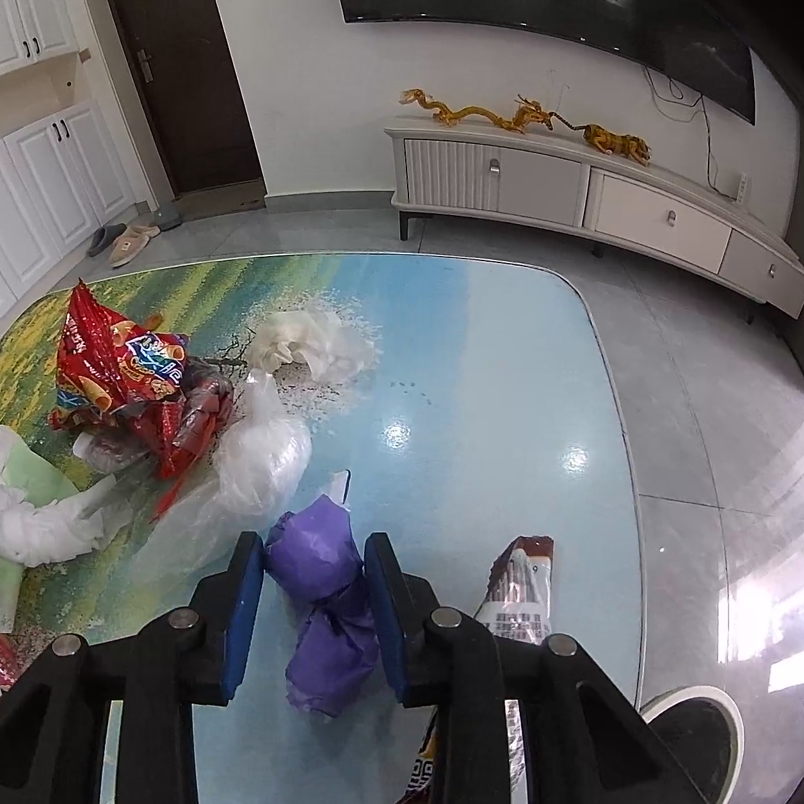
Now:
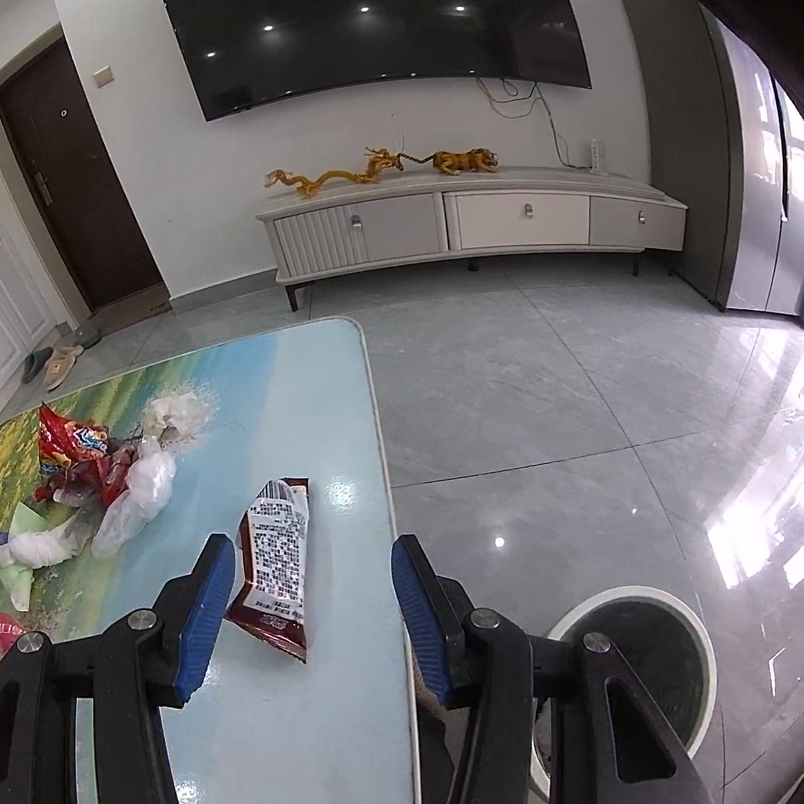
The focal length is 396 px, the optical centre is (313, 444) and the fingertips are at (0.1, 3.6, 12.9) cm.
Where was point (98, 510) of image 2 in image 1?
[149, 486]
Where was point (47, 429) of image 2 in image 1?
[78, 330]
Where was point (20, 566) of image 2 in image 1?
[2, 560]
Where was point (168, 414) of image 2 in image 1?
[299, 342]
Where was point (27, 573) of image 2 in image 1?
[14, 571]
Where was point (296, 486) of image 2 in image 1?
[537, 557]
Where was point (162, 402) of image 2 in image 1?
[291, 318]
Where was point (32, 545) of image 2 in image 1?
[23, 537]
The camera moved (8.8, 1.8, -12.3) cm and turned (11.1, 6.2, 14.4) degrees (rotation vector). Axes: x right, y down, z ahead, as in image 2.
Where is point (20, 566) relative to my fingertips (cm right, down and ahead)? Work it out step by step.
In image 1: (2, 560)
Lens distortion: significant, but it mostly cancels in the depth
With the camera's turn undone = (2, 560) rotated by (-11.1, -6.2, -14.4) degrees = (-55, 766)
Parallax in y = 766 - 566 = 200 px
Pixels from centre = 766 - 444 = 322 px
Depth = (focal length * move down - pixels from centre * move ahead) / parallax = (396 * 1.8 - 322 * (-12.3)) / 200 = (712.8 - (-3960.6)) / 200 = 4673.4 / 200 = 23.4 cm
Right of the camera: about -22.9 cm
Down from the camera: about 9.5 cm
From the fingertips = (right, down, depth) - fingertips = (-22.9, 9.5, 23.4) - (0.1, 3.6, 12.9) = (-23.0, 5.9, 10.5) cm
Would the fingertips close on that exact spot? no
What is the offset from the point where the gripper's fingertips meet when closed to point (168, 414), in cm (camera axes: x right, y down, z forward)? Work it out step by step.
In image 1: (299, 342)
Lens distortion: too large to triangulate
Depth: about 32.1 cm
Right of the camera: about -12.3 cm
Down from the camera: about -2.5 cm
From the fingertips = (right, down, depth) - fingertips = (-12.3, -2.5, 32.1) - (0.1, 3.6, 12.9) = (-12.4, -6.1, 19.2) cm
Would the fingertips close on that exact spot? no
